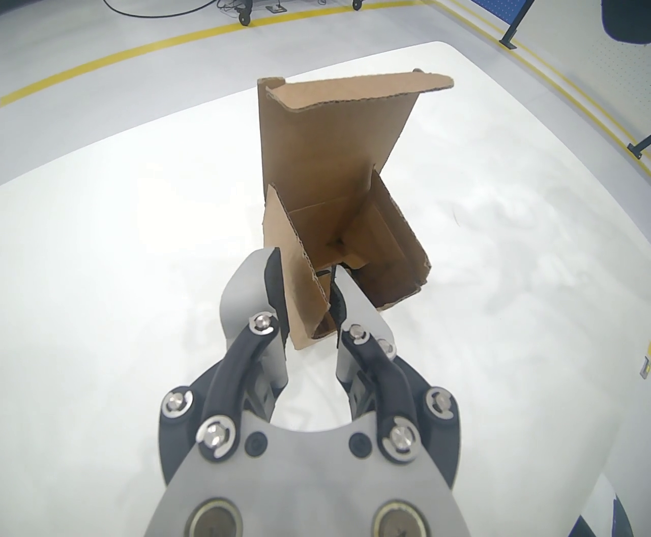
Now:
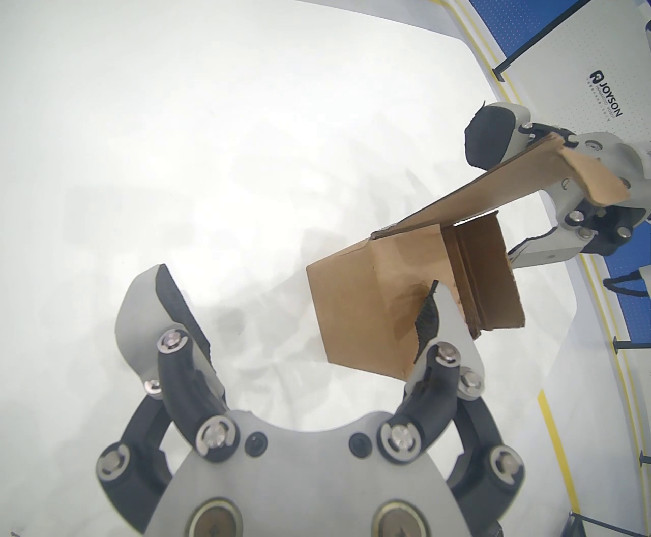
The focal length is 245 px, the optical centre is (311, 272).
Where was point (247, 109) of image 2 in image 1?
[244, 190]
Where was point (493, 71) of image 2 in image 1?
[501, 42]
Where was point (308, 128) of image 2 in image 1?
hidden
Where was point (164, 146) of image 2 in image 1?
[186, 241]
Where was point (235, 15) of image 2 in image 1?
[222, 117]
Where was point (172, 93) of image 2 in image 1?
[185, 199]
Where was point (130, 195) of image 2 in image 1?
[168, 286]
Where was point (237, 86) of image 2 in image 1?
[233, 175]
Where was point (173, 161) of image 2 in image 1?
[195, 251]
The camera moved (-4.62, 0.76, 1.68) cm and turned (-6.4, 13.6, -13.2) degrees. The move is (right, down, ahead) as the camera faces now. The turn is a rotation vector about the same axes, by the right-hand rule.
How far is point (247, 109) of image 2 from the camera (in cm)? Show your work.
Match in image 1: (244, 190)
Lens distortion: small
Without the rotation = (244, 190) rotated by (6.4, -13.6, 13.2) degrees = (199, 126)
Disparity in x = 199 − 247 = -48 px
Pixels from centre = 199 − 311 = -112 px
Depth = (focal length × move right − pixels from centre × move ahead) ÷ disparity = (245 × (-4.62) − (-112) × 1.68) ÷ (-48) = (-1131.9 − (-188.16)) ÷ (-48) = -943.74 ÷ (-48) = 19.7 cm
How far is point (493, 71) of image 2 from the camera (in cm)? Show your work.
Match in image 1: (501, 42)
Lens distortion: too large to triangulate
Estimated depth ≈ 212.4 cm
